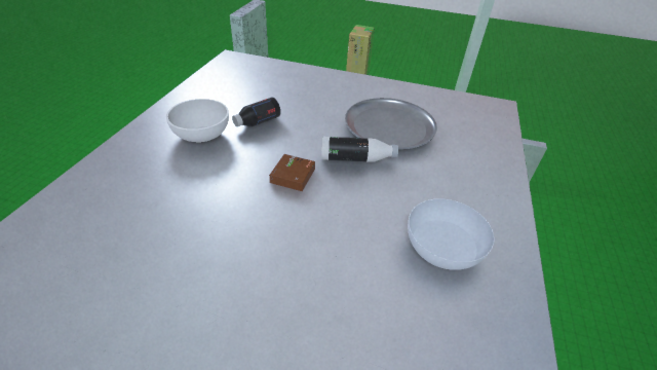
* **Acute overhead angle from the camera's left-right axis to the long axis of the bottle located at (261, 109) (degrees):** 40°
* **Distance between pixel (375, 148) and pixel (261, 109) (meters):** 0.306m
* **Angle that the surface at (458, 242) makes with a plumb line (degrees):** 90°
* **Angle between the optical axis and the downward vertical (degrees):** 48°
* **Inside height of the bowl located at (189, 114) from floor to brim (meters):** 0.056m
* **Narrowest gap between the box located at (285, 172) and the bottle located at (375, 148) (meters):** 0.024m
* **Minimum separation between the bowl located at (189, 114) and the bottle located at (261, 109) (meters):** 0.010m
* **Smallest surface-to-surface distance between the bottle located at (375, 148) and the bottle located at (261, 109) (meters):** 0.165m
